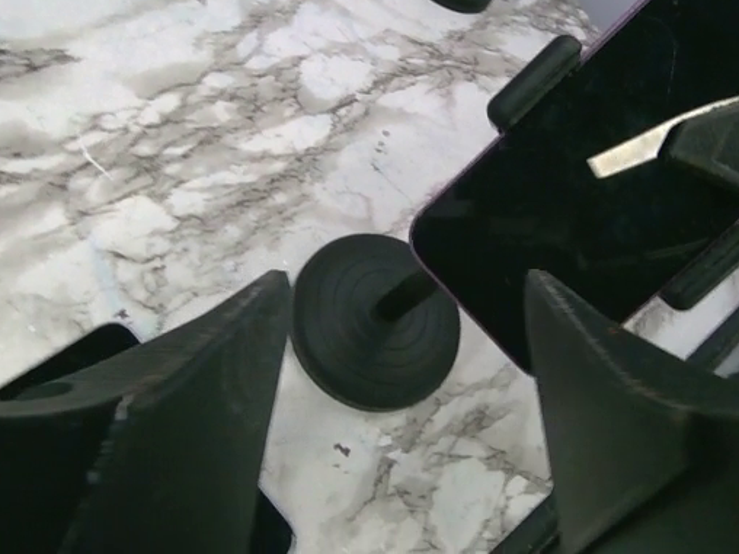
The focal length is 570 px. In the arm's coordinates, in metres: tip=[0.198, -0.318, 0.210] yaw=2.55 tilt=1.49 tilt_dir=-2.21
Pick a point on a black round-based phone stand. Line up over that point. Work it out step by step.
Black round-based phone stand: at (376, 324)
Spot straight below the gripper: (240, 438)
Offset right in the image ≈ 0.065 m
Offset up in the image ≈ 0.069 m
Image right, in the arm's axes = (cos(yaw), sin(yaw)) = (cos(2.55), sin(2.55)) = (-0.830, 0.558)
Image up, in the arm's axes = (-sin(yaw), cos(yaw)) = (-0.558, -0.830)
Move = offset right · image right + offset up · image up = 0.065 · (-0.830, 0.558) + 0.069 · (-0.558, -0.830) = (-0.092, -0.021) m
Target = tip + move = (0.198, -0.318) + (-0.092, -0.021) = (0.106, -0.339) m
Distance to move = √((-0.092)² + (-0.021)²) = 0.094 m
Lined up already (within 0.02 m)? 0.094 ≥ 0.02, so no
